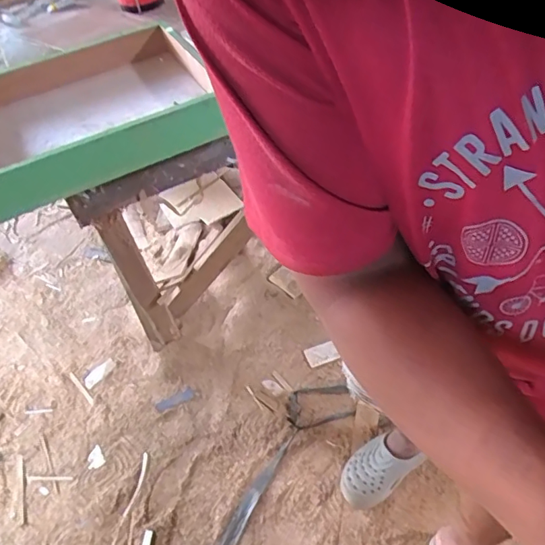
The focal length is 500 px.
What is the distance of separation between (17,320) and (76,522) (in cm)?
80.0

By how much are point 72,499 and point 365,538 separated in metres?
0.764

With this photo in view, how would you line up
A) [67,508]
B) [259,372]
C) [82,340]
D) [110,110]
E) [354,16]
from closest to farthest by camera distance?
[354,16]
[110,110]
[67,508]
[259,372]
[82,340]

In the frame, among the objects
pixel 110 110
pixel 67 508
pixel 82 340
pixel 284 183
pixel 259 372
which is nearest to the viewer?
pixel 284 183

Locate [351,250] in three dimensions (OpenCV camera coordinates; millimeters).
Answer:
(52, -14, 322)

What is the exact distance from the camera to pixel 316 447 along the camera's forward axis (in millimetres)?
1362

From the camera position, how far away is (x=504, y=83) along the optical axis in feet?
0.729

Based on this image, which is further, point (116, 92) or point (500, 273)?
point (116, 92)

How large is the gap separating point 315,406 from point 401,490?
315mm

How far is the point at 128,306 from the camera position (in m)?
1.745

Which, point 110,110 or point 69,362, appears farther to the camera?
point 69,362

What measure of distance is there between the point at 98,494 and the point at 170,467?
192 mm

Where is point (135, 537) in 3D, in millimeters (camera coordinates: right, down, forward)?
(-340, 657, 1270)

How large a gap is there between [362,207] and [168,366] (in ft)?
4.383

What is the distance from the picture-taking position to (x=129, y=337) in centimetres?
163.1

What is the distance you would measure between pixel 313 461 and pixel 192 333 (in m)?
0.538

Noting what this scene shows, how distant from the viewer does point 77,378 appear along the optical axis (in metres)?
1.595

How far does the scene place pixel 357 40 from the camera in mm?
222

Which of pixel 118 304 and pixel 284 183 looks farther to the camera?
pixel 118 304

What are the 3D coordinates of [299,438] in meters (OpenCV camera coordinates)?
(0.074, 0.454, 1.372)

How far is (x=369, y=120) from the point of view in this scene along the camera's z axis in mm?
255

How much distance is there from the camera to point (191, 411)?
1475 millimetres

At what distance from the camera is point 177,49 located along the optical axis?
124.8cm
